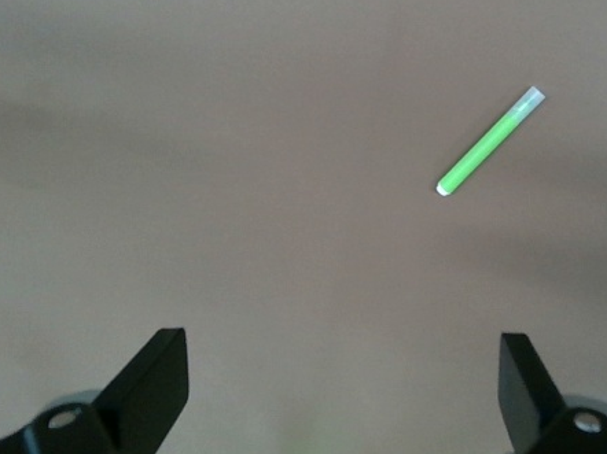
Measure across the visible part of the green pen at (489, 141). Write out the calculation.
Physical span ≈ 13.2 cm
Opposite edges: (439, 193), (539, 91)
Apparent span = sqrt((539 - 439)^2 + (193 - 91)^2) = 143 px
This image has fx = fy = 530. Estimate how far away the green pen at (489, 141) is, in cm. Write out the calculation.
Depth = focal length * physical span / apparent span = 530 * 13.2 / 143 = 48.9 cm
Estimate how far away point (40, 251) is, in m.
0.590
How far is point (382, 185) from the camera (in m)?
0.524
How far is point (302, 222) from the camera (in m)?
0.545
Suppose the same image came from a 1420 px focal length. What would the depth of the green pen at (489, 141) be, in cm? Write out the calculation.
Depth = focal length * physical span / apparent span = 1420 * 13.2 / 143 = 131.1 cm
